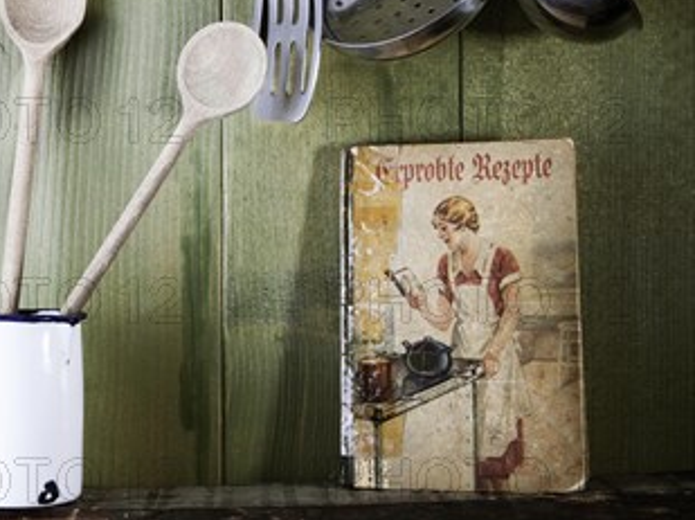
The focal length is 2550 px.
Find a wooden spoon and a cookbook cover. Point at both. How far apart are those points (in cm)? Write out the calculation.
Wooden spoon: at (39, 41), depth ≈ 147.6 cm
Cookbook cover: at (464, 320), depth ≈ 146.6 cm
Offset across the image ≈ 29.3 cm
Depth offset = 147.6 - 146.6 = 1.0 cm
Total distance = √(offset across the image² + depth offset²) = √(29.3² + 1.0²) = 29.3 cm
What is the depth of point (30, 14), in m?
1.48
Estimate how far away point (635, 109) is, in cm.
151.5
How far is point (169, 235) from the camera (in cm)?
149.8
